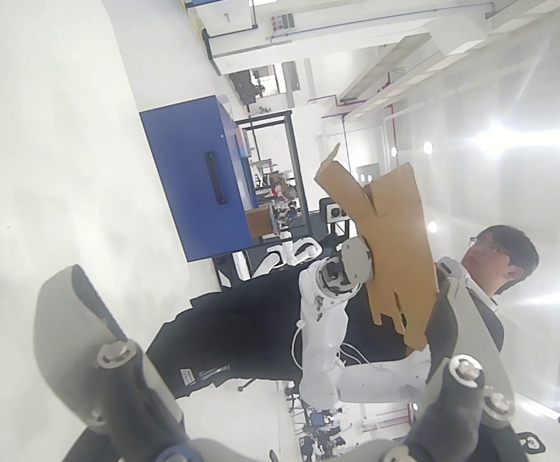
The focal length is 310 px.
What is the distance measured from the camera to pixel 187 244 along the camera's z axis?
884 mm

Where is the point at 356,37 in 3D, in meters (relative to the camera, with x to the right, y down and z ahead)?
(1.432, -3.615, 5.996)

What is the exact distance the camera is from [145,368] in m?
0.074

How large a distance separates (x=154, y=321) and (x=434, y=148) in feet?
23.220

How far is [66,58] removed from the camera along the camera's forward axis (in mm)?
459

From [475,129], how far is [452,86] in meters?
1.042

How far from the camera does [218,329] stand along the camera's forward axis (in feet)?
3.173

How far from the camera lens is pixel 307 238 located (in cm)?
377.2

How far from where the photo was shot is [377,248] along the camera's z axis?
347 millimetres

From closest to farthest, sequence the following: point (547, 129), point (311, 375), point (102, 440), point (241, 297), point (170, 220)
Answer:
point (102, 440) < point (311, 375) < point (170, 220) < point (241, 297) < point (547, 129)

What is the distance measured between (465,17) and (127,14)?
5.193m

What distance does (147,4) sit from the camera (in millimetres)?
3412

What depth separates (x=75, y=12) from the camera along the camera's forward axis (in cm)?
51.0

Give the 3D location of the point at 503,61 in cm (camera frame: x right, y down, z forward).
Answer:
(362.0, -276.8, 493.1)

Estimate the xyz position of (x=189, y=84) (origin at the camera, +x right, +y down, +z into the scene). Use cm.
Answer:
(-122.4, -197.4, 441.0)

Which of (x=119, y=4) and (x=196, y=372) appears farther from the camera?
(x=119, y=4)

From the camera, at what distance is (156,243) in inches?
24.00

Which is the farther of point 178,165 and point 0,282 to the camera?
point 178,165

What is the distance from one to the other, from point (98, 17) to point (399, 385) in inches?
36.07

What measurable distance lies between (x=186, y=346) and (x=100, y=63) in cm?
74.7

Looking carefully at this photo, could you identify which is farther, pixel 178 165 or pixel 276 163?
pixel 276 163

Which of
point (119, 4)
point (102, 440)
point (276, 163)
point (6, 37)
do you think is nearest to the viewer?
point (102, 440)

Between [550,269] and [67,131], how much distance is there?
6.035 m
